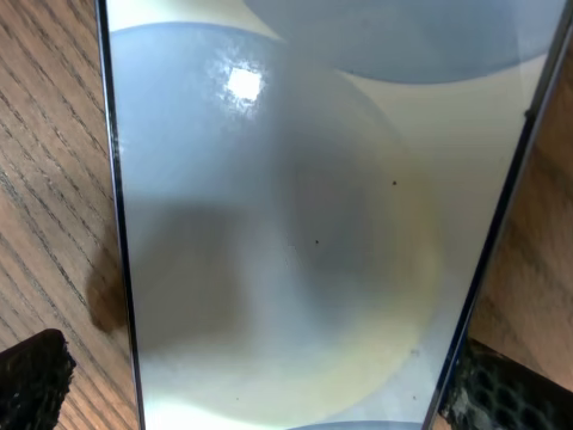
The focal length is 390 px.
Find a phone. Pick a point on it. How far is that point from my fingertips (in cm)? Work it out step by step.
Where the fingertips would meet: pixel (254, 352), depth ≈ 9.5 cm
Phone: pixel (322, 121), depth ≈ 7.8 cm
Ahead = object depth - fingertip depth = 7.8 - 9.5 = -1.7 cm
Right of the fingertips ≈ 1.4 cm
Down from the fingertips ≈ -5.3 cm
Straight-line distance = sqrt(ahead^2 + right^2 + down^2) = sqrt((-1.7)^2 + 1.4^2 + (-5.3)^2) = 5.7 cm
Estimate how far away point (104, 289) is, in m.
0.101
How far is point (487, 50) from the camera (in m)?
0.070
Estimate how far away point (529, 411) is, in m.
0.067
